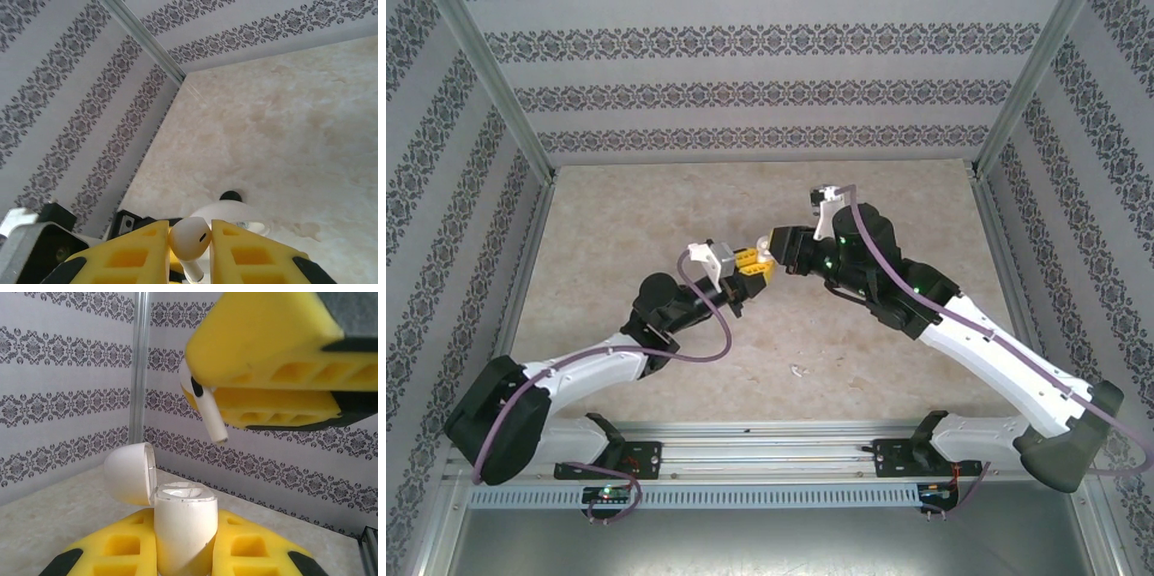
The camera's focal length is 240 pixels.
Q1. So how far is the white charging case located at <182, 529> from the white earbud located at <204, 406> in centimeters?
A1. ~3.8 centimetres.

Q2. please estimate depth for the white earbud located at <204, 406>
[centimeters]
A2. ~7.8 centimetres.

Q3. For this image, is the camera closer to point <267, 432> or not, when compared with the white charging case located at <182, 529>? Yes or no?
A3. No.

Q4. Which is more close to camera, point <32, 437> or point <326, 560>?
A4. Point <326, 560>.

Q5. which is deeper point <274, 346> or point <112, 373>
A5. Point <112, 373>.

